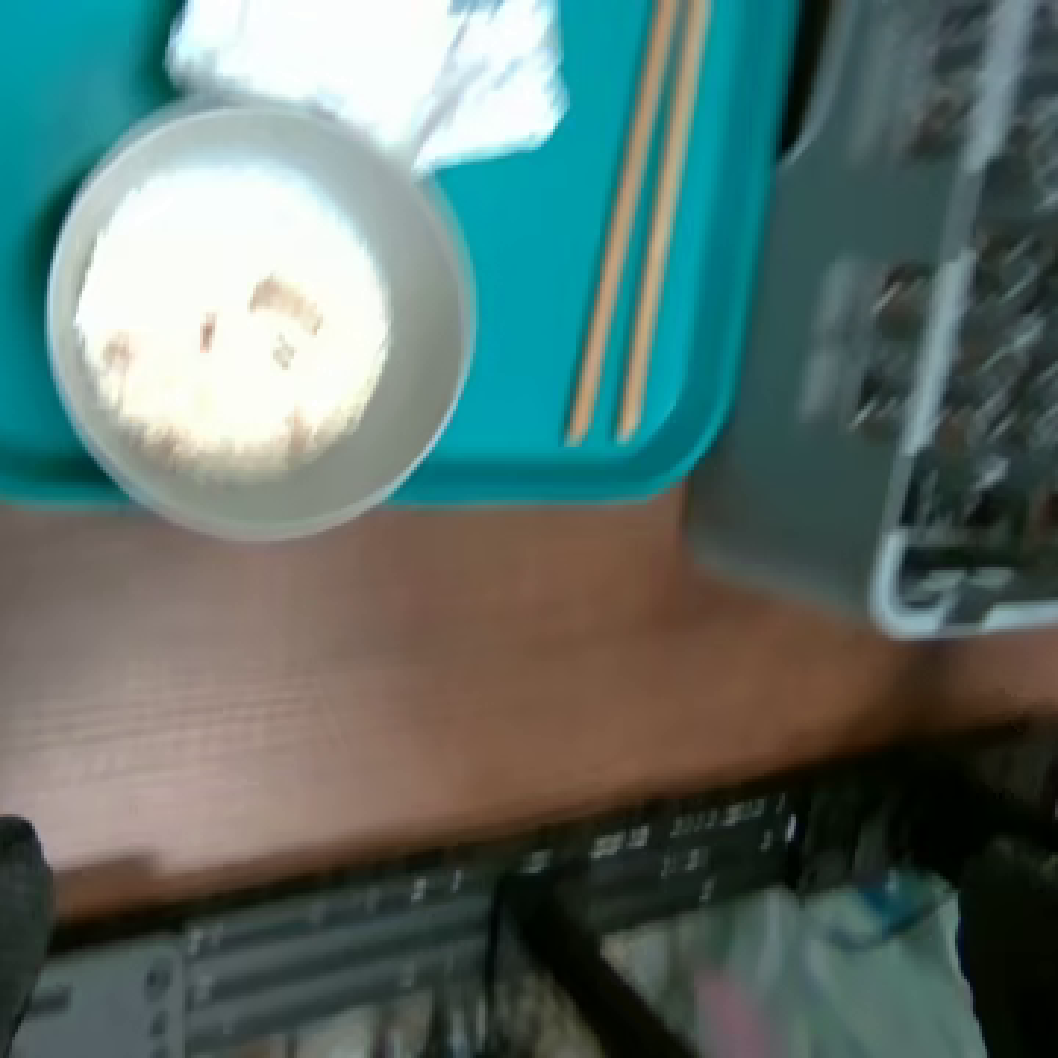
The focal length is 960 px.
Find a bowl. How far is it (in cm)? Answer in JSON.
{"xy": [280, 509], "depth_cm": 28.7}
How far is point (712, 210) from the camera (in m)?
0.380
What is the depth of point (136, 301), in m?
0.272
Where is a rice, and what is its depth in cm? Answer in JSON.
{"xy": [233, 295], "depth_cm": 28.6}
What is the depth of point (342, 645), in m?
0.357
